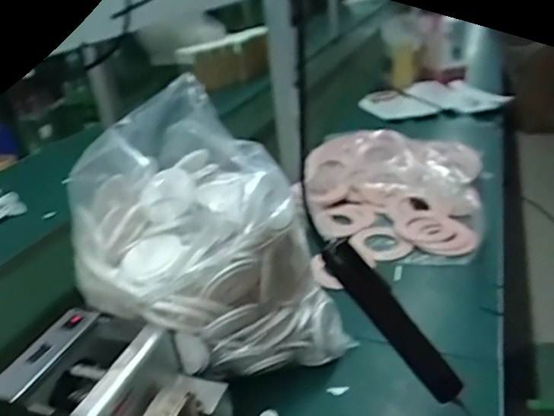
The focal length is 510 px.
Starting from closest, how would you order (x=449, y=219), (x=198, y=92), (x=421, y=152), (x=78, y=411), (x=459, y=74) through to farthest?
(x=78, y=411)
(x=198, y=92)
(x=449, y=219)
(x=421, y=152)
(x=459, y=74)

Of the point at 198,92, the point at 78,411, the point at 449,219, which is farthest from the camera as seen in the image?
the point at 449,219

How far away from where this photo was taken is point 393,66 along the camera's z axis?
190.9 centimetres

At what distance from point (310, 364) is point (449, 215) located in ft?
1.362

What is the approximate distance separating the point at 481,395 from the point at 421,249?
1.120ft

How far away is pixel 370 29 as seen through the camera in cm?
204.1

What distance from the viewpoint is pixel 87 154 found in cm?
52.4

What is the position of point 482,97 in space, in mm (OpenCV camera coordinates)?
(651, -352, 1635)

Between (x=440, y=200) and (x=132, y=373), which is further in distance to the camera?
(x=440, y=200)

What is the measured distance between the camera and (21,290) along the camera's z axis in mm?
916

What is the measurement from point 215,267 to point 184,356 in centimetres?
11.7

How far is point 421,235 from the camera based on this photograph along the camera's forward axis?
0.922 meters

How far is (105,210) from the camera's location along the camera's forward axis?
1.874 ft

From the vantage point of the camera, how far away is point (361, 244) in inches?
34.80

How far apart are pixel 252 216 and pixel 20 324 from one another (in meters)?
0.637

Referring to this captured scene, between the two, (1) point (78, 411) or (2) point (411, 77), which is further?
(2) point (411, 77)

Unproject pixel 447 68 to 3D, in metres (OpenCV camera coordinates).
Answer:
(0.568, -0.466, 1.720)

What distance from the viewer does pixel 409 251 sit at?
85.6 centimetres

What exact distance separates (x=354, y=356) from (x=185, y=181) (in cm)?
30.7

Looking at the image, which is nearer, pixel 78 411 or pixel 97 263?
pixel 78 411

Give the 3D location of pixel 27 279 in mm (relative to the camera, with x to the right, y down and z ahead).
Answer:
(-444, 127, 917)

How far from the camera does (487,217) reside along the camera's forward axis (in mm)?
870

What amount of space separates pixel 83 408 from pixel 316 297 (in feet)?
1.006
